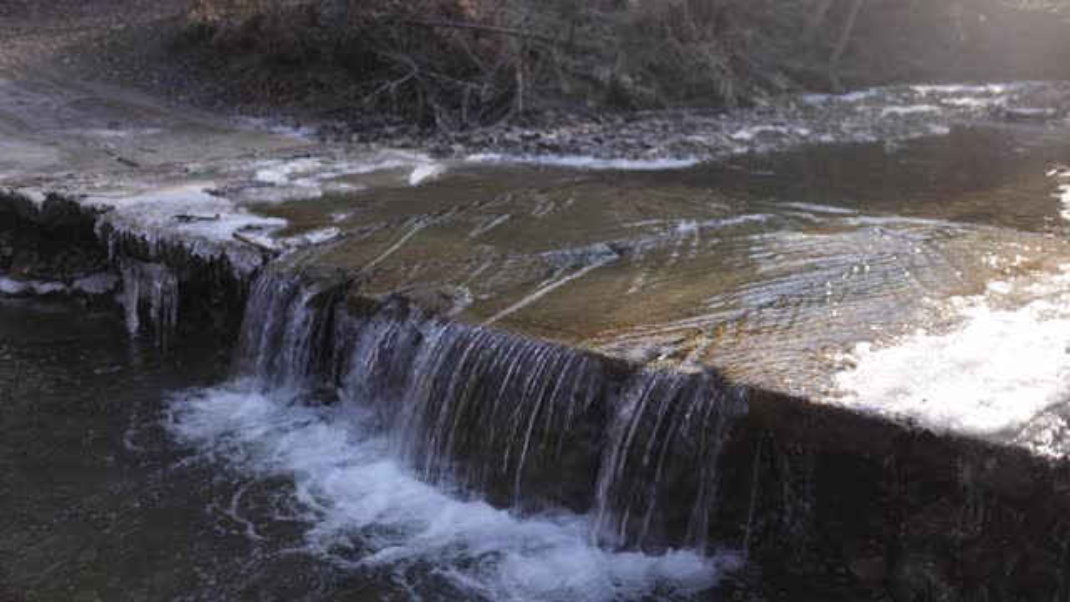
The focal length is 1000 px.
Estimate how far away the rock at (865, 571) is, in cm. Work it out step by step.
Endpoints: (849, 568), (886, 568)
Real size ≈ 17.6 cm
Size in pixels = 886 − 849 = 37 px
Depth = focal length × real size / size in pixels = 1000 × 17.6 / 37 = 475.7 cm
